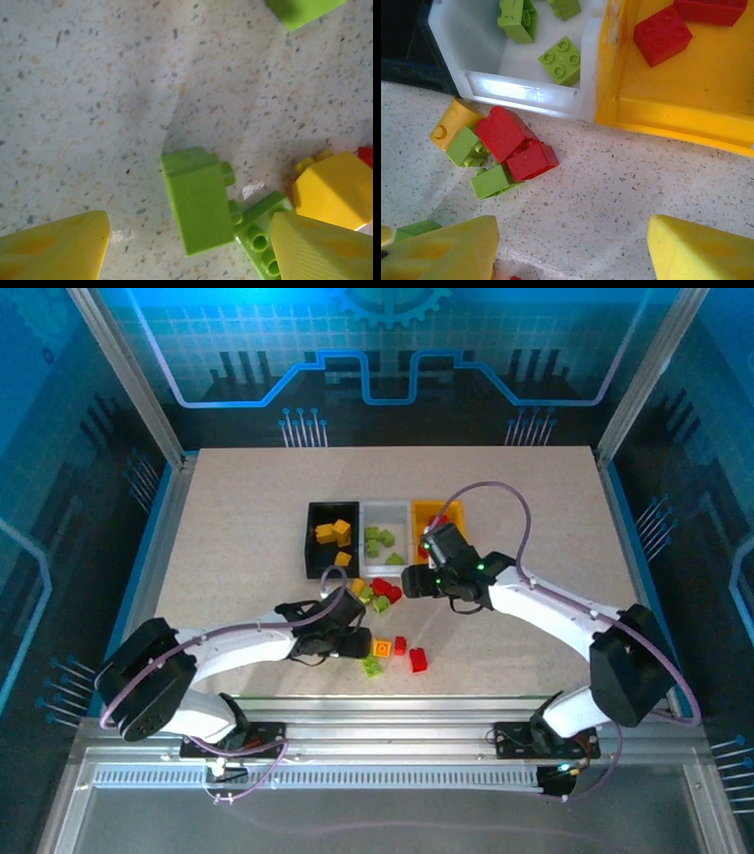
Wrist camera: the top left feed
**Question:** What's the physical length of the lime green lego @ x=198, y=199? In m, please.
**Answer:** 0.041 m

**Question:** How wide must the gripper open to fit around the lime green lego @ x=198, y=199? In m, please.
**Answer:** 0.019 m

